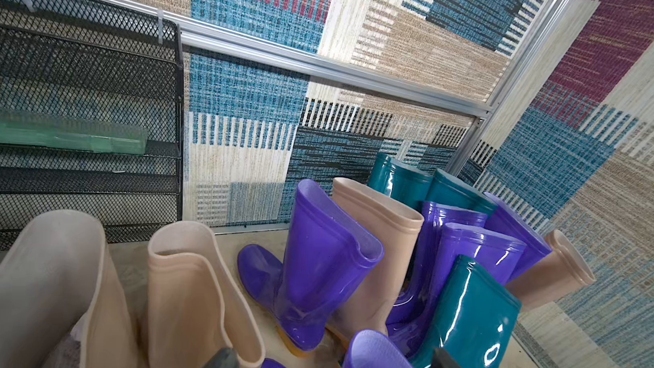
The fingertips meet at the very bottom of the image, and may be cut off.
The forward offset of the beige boot near [53, 281] from the gripper's fingertips along the gripper's pointing direction is 12.9 cm.
Measured from the fingertips, the low purple boot near [303, 287] is 31.2 cm away.
Aligning the TCP with the beige boot near [53, 281] requires a shift to the left.
